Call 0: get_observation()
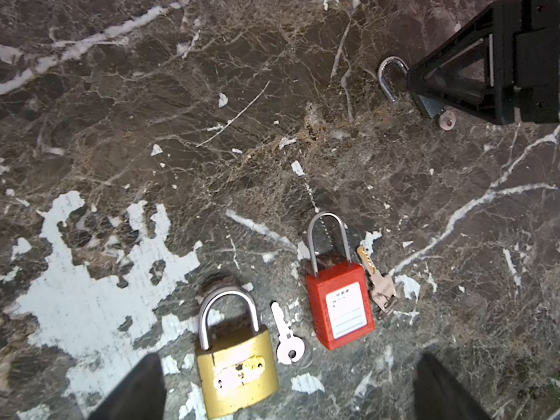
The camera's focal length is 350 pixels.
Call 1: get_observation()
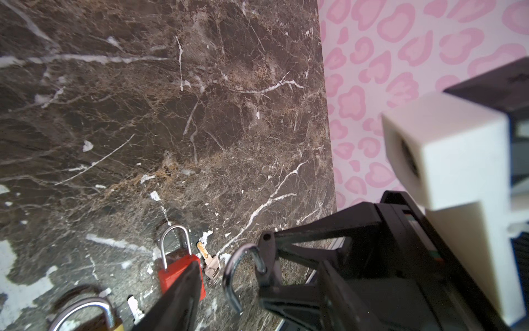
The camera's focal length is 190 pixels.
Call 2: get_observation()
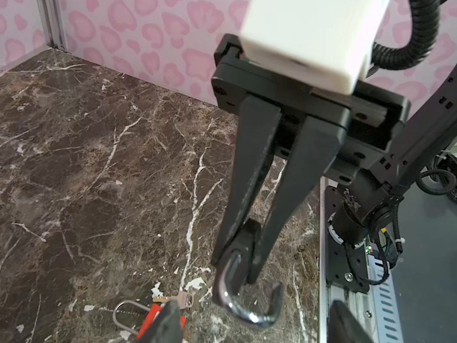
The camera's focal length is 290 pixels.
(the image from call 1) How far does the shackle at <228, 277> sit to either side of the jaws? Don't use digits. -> left: thirteen millimetres
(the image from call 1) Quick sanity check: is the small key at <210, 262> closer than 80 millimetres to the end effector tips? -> no
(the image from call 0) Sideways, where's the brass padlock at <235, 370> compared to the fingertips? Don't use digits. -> left: twenty-nine millimetres
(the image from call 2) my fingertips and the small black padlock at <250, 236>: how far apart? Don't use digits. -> forty-five millimetres
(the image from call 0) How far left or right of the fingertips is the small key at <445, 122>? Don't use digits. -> right: one hundred forty-two millimetres
